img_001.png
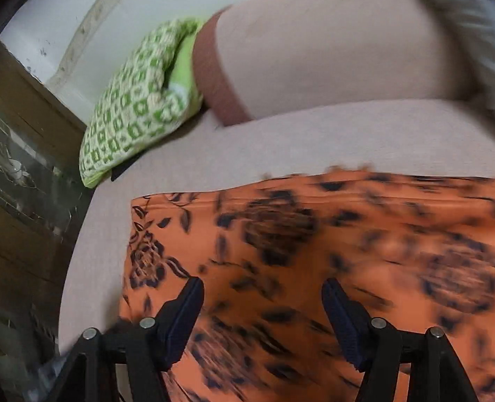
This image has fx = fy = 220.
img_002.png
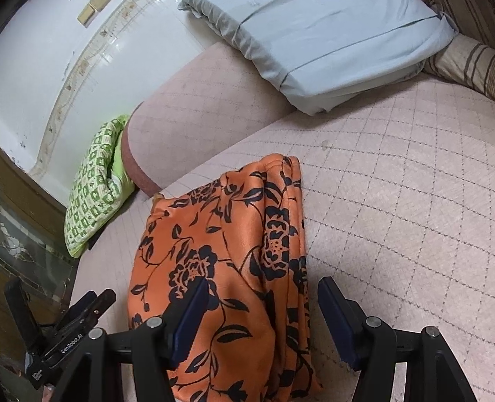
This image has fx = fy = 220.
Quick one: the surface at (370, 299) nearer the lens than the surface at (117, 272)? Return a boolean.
True
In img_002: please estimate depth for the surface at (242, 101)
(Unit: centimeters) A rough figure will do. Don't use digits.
Thirty-eight centimetres
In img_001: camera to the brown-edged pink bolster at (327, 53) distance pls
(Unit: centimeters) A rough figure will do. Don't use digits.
Twenty-three centimetres
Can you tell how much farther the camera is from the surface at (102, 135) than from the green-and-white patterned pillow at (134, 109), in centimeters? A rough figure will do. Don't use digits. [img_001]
Seven centimetres
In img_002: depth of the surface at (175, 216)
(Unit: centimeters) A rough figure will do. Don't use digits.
Twenty-eight centimetres
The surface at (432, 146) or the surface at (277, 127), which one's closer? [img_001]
The surface at (432, 146)
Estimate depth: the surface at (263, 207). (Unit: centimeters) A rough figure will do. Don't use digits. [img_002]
Nineteen centimetres
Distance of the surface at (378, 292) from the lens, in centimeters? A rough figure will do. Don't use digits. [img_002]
Thirteen centimetres
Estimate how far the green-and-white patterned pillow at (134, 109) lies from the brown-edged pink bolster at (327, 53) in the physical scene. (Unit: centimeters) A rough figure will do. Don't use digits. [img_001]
Thirty-five centimetres
